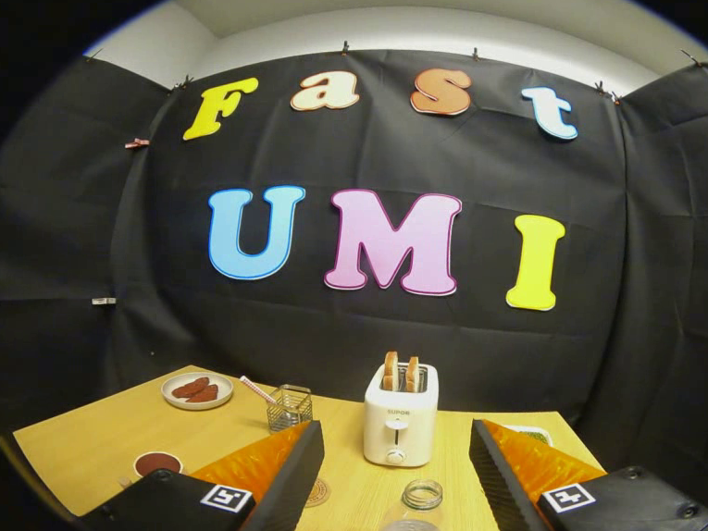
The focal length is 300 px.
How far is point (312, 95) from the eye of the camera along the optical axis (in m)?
0.885

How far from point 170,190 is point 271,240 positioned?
1.816ft

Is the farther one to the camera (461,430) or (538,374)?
(538,374)

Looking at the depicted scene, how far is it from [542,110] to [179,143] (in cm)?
132.9

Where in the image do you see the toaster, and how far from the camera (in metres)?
(400, 415), 0.405 metres

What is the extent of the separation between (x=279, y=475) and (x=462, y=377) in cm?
76.0

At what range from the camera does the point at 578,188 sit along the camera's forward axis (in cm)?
68.8

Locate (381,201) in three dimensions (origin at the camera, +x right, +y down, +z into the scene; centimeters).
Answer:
(7.0, -20.0, 80.1)

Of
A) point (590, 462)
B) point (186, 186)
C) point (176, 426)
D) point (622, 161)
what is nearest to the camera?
point (590, 462)

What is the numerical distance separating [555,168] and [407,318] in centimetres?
66.9

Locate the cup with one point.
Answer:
(157, 463)

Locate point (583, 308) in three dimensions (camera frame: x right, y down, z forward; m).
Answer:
(0.640, 0.119, 0.667)

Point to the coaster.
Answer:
(316, 493)

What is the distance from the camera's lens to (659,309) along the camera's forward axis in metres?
0.522

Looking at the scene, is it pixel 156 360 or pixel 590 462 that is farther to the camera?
pixel 156 360

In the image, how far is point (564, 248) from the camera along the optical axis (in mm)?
690

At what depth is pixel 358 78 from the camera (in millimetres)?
857

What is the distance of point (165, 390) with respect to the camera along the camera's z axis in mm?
612

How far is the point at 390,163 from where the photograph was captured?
0.805 meters

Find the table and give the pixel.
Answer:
(78,445)

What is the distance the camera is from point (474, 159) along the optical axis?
2.494 feet
